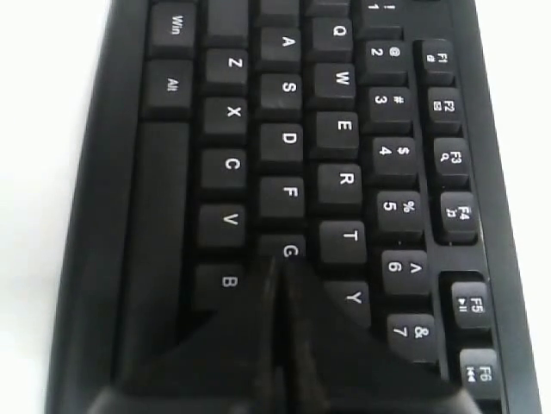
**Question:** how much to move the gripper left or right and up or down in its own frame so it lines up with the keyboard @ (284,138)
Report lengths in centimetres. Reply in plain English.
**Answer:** Aligning the claw with the keyboard @ (284,138) in the gripper's frame takes 0.2 cm to the right and 4.0 cm up.

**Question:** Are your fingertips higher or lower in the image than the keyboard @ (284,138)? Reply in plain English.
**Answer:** In the image, the fingertips appear lower than the keyboard @ (284,138).

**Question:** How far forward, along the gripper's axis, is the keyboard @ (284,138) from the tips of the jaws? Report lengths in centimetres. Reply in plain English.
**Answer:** The approach depth from the fingertips to the keyboard @ (284,138) is about 3.8 cm.

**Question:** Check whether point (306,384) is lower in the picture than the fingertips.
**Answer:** Yes.

